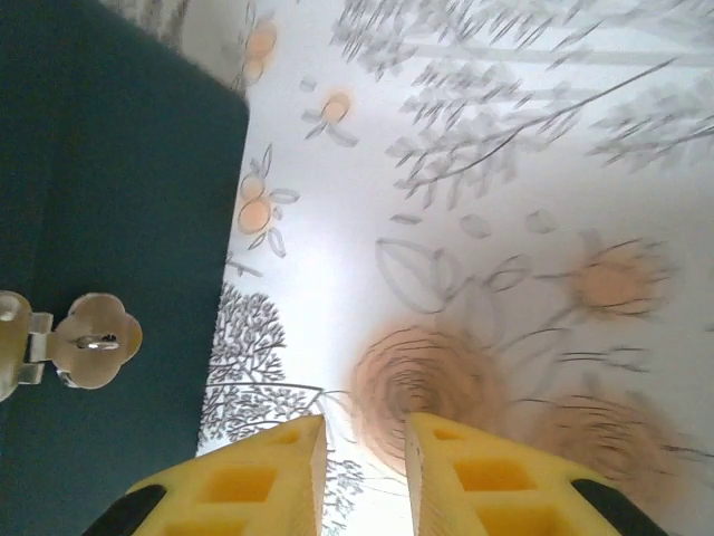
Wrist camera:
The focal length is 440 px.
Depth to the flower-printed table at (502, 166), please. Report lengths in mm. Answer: Around 110 millimeters.
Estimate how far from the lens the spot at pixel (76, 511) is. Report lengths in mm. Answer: Roughly 110 millimeters from the viewpoint.
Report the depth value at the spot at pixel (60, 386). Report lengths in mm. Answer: Its depth is about 102 millimeters.
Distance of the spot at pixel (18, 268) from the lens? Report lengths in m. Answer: Around 0.091 meters.
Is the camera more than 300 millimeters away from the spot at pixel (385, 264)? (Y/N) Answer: N
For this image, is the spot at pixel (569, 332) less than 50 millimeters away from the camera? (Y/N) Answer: N
